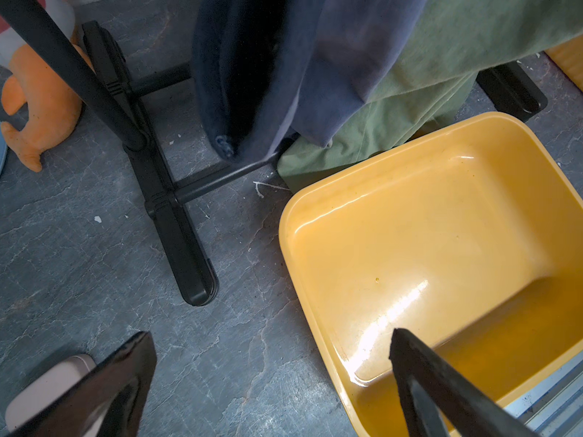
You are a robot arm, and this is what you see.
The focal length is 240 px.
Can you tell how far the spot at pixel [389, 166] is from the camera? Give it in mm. Its depth is about 320 mm.
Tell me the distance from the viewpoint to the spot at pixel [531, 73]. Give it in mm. Around 460 mm.
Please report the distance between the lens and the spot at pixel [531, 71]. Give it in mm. Close to 462 mm.
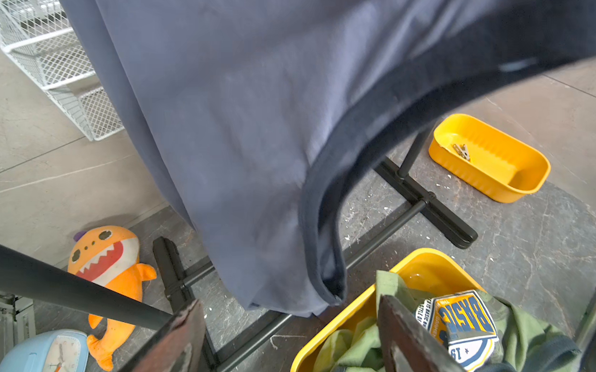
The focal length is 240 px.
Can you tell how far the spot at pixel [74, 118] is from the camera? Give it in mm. Its depth is about 290 mm.
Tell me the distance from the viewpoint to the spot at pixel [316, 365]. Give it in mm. Around 383 mm.
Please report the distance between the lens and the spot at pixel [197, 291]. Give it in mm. Close to 483 mm.
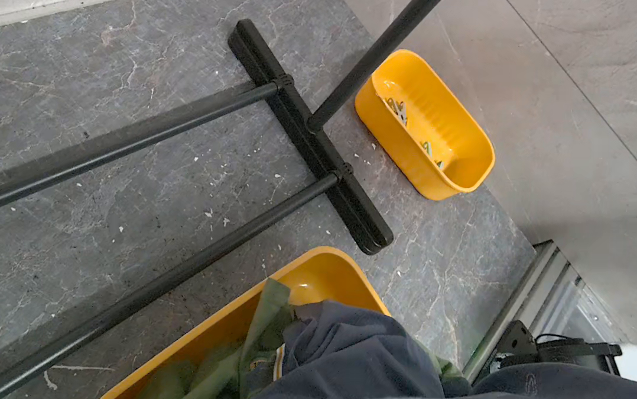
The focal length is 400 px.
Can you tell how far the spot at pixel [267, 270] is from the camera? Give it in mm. Its depth is about 509 mm.
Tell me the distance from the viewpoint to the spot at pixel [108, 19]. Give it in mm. Around 522 mm.
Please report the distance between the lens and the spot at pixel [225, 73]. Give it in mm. Close to 600 mm.
